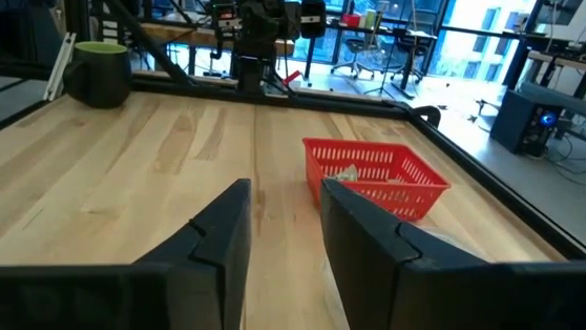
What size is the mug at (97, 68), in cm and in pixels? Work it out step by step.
Actual size ≈ 11.4 cm
Endpoints: (97, 42), (97, 107)
Size in the image = 107 - 42 = 65 px
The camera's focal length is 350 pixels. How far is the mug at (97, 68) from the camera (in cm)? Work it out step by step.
Distance from the camera = focal length × actual size / size in the image = 350 × 11.4 / 65 = 61.4 cm
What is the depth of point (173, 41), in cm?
165.9
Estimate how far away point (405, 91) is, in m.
3.765
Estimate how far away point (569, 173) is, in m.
2.577
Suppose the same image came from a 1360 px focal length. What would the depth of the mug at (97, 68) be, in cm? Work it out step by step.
Distance from the camera = focal length × actual size / size in the image = 1360 × 11.4 / 65 = 238.5 cm
